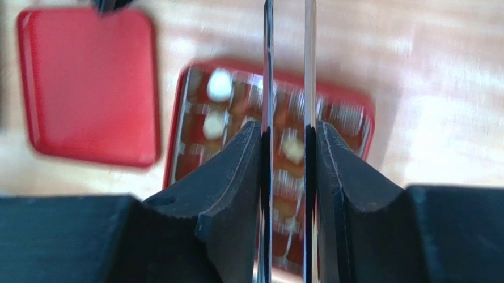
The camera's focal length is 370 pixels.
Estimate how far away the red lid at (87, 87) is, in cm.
44.9
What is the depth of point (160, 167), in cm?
43.1
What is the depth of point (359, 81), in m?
0.358
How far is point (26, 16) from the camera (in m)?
0.439
